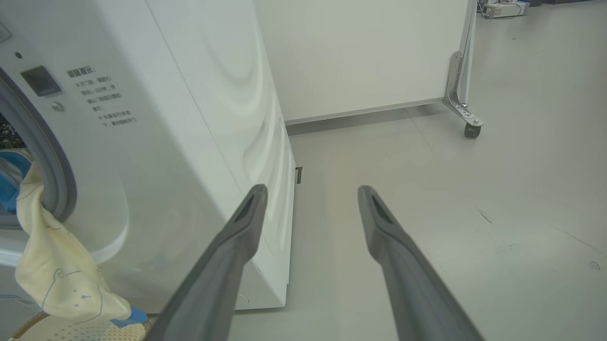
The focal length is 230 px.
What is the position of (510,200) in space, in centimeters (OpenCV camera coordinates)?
(51.7, 2.9, 55.1)

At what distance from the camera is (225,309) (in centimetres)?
6.4

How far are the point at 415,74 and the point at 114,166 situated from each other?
0.91m

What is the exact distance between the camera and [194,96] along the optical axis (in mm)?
222

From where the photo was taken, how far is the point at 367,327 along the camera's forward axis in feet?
1.36

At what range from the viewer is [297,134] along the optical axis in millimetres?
1045

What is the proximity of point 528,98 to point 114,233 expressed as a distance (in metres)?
1.37

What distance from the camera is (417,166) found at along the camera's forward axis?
2.352 feet

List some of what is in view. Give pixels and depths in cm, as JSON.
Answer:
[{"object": "caster", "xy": [469, 130], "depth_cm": 74.9}, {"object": "white panel", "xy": [365, 52], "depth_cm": 75.8}]

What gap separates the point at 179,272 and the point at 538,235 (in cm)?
70.2

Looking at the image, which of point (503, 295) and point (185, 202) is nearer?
point (185, 202)

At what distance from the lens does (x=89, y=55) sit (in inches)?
5.75

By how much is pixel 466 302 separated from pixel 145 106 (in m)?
0.55

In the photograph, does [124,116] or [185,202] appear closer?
[124,116]

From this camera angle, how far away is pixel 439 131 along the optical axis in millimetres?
831

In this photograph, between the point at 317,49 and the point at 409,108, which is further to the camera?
the point at 409,108

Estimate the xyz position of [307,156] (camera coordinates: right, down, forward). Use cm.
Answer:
(2.8, -12.3, 88.5)

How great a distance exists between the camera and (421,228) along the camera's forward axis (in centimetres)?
54.7
